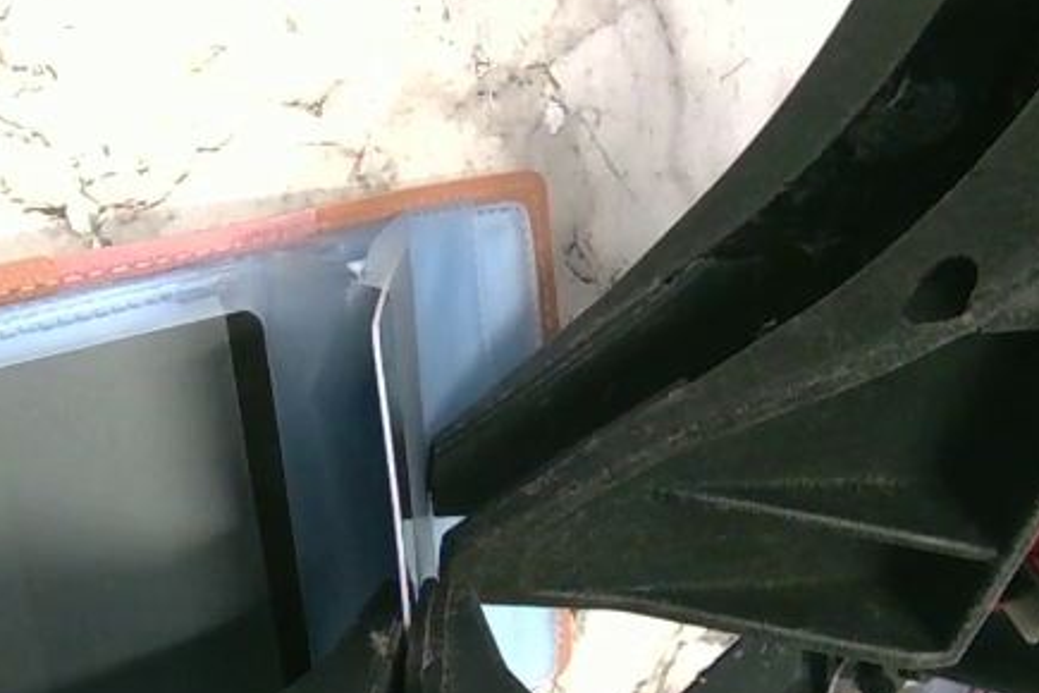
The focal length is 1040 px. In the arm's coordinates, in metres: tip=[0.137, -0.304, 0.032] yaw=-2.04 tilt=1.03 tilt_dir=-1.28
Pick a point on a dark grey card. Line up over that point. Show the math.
Dark grey card: pixel (39, 500)
Going straight down, the gripper lands at: (310, 567)
Offset right in the image ≈ -0.044 m
Offset up in the image ≈ 0.020 m
Image right, in the arm's axes = (cos(yaw), sin(yaw)) = (cos(-2.04), sin(-2.04)) = (-0.452, -0.892)
Image up, in the arm's axes = (-sin(yaw), cos(yaw)) = (0.892, -0.452)
Move = offset right × image right + offset up × image up = -0.044 × (-0.452, -0.892) + 0.020 × (0.892, -0.452) = (0.038, 0.030) m
Target = tip + move = (0.137, -0.304) + (0.038, 0.030) = (0.175, -0.274) m
Distance to move = √(0.038² + 0.030²) = 0.048 m
Lined up before the move (within 0.02 m)? 0.048 ≥ 0.02, so no
